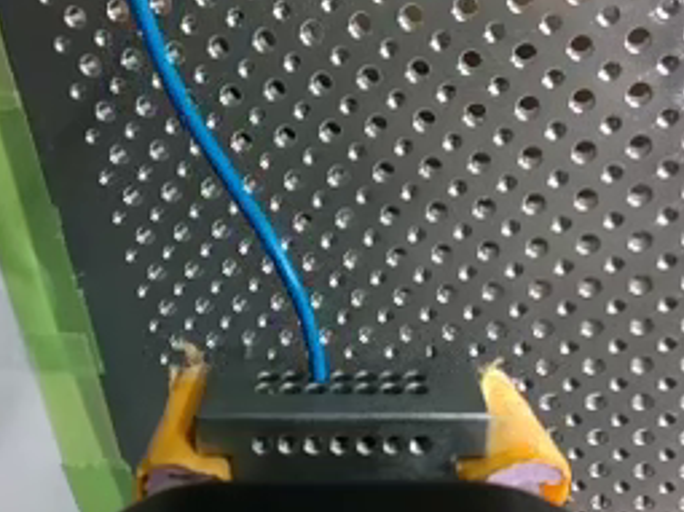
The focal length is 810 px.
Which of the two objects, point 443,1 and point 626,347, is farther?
point 626,347

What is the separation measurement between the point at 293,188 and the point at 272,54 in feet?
0.192

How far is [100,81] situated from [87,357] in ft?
0.505

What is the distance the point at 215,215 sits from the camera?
371mm

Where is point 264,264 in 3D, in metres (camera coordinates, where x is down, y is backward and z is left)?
(0.004, -0.379, 0.037)

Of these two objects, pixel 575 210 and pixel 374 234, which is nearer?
pixel 575 210

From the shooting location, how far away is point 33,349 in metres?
0.435

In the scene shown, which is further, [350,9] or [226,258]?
[226,258]

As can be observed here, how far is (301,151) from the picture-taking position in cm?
34.7

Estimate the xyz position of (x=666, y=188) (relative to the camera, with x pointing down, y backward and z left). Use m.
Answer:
(-0.026, -0.322, -0.127)

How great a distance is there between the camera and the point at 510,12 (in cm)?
30.5

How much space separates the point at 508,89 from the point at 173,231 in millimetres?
166

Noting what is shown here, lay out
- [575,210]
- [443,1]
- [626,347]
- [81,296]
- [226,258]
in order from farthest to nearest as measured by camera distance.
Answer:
[81,296] → [226,258] → [626,347] → [575,210] → [443,1]

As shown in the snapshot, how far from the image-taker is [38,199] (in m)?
0.388

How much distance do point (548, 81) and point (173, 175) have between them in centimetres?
16.7

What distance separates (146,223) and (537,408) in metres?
0.205

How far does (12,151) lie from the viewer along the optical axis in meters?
0.380

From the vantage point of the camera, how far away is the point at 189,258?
1.263 ft

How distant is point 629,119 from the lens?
31.3 cm

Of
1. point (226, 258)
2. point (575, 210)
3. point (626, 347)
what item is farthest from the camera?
point (226, 258)

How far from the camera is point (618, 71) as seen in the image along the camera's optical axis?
308mm

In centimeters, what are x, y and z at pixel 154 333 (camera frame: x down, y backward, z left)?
(4.0, -41.1, 9.6)

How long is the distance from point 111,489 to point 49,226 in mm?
171
